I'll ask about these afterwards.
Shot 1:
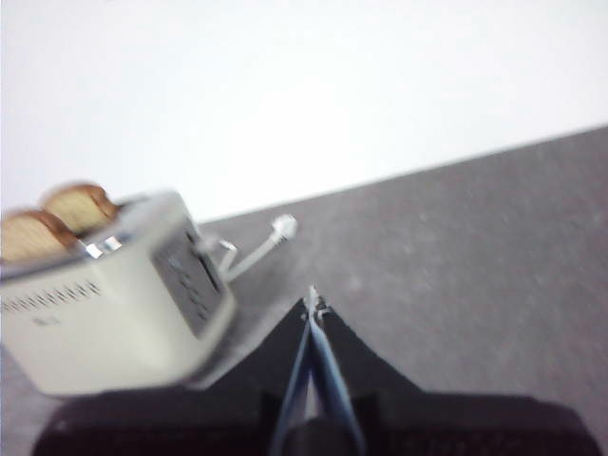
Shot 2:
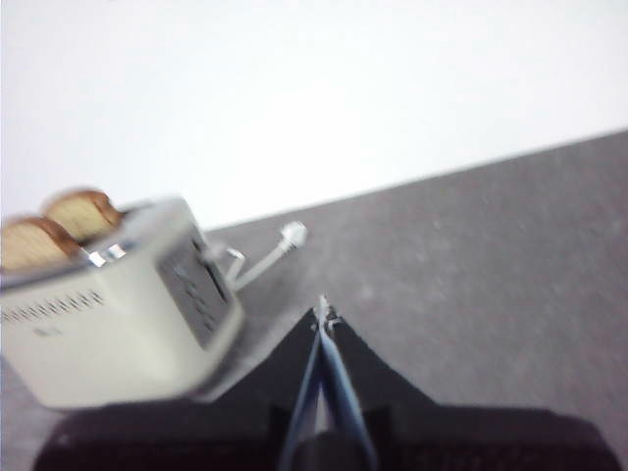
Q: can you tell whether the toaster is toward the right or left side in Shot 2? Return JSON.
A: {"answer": "left"}
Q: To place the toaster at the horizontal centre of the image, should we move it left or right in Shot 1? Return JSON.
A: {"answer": "right"}
